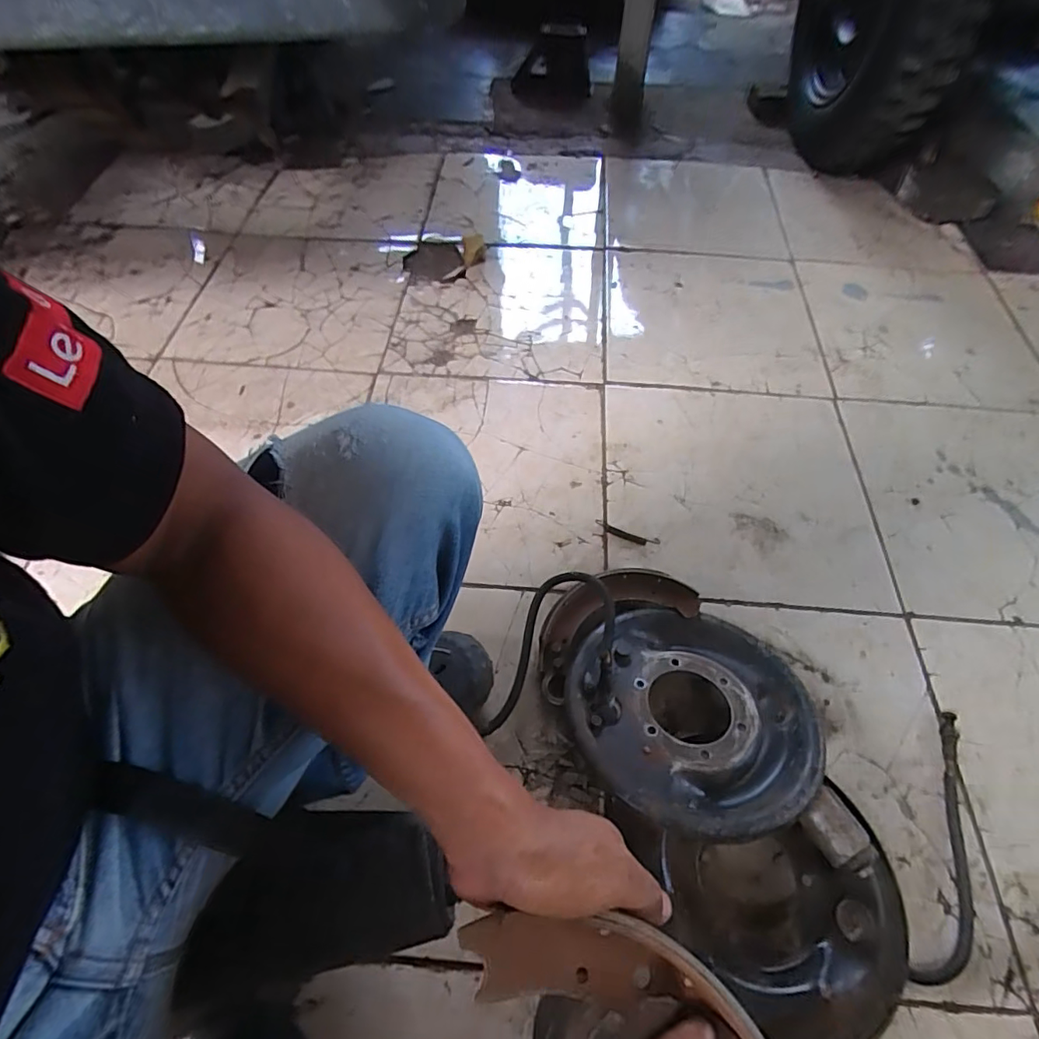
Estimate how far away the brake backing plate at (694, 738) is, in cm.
60.1
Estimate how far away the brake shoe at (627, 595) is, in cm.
70.4
